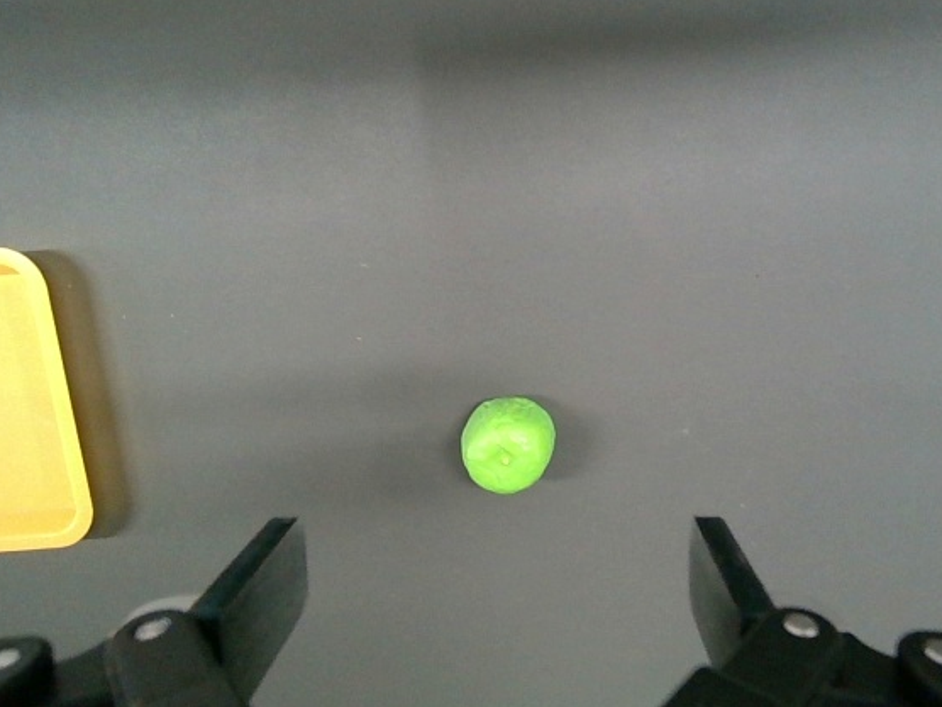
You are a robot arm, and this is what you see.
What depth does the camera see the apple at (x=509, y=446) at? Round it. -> That's 20 inches.
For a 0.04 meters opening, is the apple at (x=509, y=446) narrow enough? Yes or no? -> no
